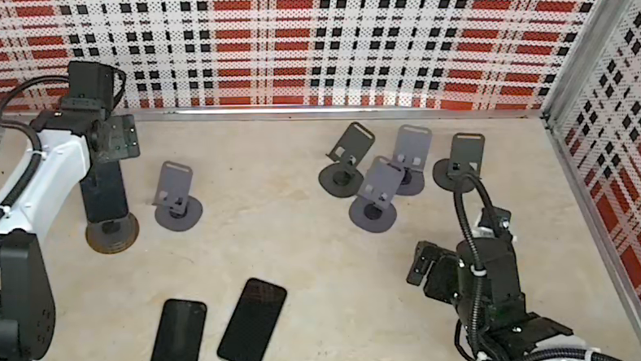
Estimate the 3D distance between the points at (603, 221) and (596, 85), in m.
0.258
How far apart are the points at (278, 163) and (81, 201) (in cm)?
38.0
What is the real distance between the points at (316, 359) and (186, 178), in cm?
35.9
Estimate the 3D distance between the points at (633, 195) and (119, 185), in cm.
88.0
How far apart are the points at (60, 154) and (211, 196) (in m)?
0.481
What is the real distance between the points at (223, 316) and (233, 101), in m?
0.498
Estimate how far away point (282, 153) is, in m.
1.181
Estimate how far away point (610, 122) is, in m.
1.092
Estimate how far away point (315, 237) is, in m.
1.055
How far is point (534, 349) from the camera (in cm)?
61.5
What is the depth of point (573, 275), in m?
0.997
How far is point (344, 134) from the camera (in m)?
1.073
